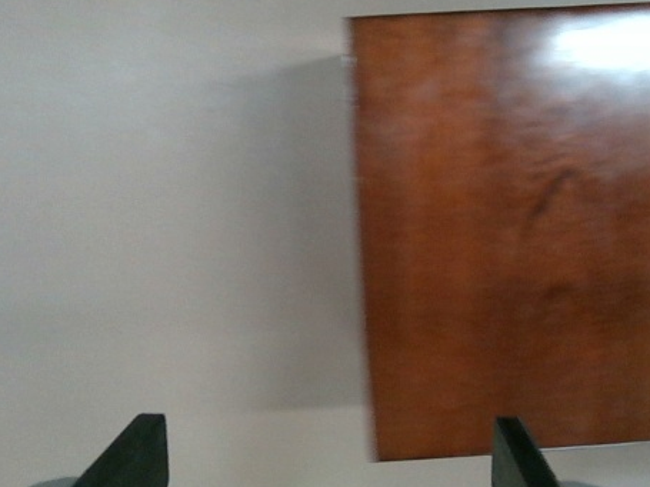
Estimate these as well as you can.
Compute the depth of the point at [472, 282] in camera coordinates. About 41.3 cm
How much distance separates the camera from the point at [319, 46]? About 58.3 cm
Who's farther from the camera here, the point at [560, 160] or the point at [17, 383]? The point at [17, 383]
how far away is the point at [463, 87] from the camera in this shot About 38.4 cm
Can you tell how far the point at [616, 142] is from the camera? About 38.7 cm
